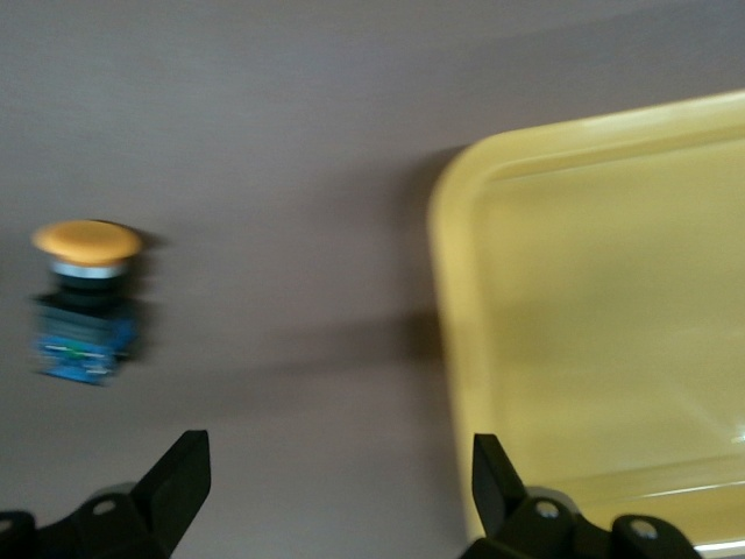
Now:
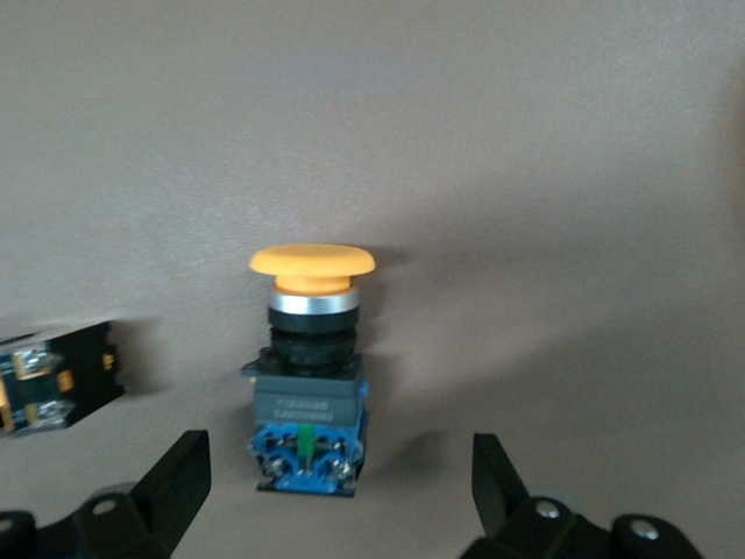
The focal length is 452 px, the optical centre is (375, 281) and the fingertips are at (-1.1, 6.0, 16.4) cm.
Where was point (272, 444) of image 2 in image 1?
[47, 348]
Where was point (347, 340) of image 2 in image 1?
[109, 294]
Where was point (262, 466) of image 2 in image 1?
[38, 359]
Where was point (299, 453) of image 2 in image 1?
[68, 356]
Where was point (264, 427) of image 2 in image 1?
[42, 338]
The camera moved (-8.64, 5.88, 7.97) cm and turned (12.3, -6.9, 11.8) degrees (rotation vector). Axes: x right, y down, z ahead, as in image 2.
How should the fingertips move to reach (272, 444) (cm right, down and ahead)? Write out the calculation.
In image 1: (47, 348)
Lens distortion: small
Corrected for the turn = (47, 348) rotated by (-12.3, 6.9, -11.8) degrees = (134, 504)
Parallax in x = 134 - 272 = -138 px
Pixels from centre = 134 - 375 = -241 px
Depth = (focal length * move right - pixels from centre * move ahead) / parallax = (452 * (-8.64) - (-241) * 7.97) / (-138) = (-3905.28 - (-1920.77)) / (-138) = -1984.51 / (-138) = 14.4 cm
Right of the camera = (x - centre x) * depth / focal length = (272 - 375) * 14.4 / 452 = -3.3 cm
Down from the camera = (y - centre y) * depth / focal length = (444 - 281) * 14.4 / 452 = 5.2 cm
Offset = (right, down, depth) - fingertips = (-3.3, 5.2, 14.4) - (-1.1, 6.0, 16.4) = (-2.2, -0.8, -2.0) cm
Between the fingers? maybe
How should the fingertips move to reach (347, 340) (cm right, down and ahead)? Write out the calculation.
In image 1: (109, 294)
Lens distortion: small
Corrected for the turn = (109, 294) rotated by (-12.3, 6.9, -11.8) degrees = (186, 437)
Parallax in x = 186 - 347 = -161 px
Pixels from centre = 186 - 375 = -189 px
Depth = (focal length * move right - pixels from centre * move ahead) / parallax = (452 * (-8.64) - (-189) * 7.97) / (-161) = (-3905.28 - (-1506.33)) / (-161) = -2398.95 / (-161) = 14.9 cm
Right of the camera = (x - centre x) * depth / focal length = (347 - 375) * 14.9 / 452 = -0.9 cm
Down from the camera = (y - centre y) * depth / focal length = (340 - 281) * 14.9 / 452 = 1.9 cm
Offset = (right, down, depth) - fingertips = (-0.9, 1.9, 14.9) - (-1.1, 6.0, 16.4) = (0.2, -4.1, -1.5) cm
Between the fingers? no
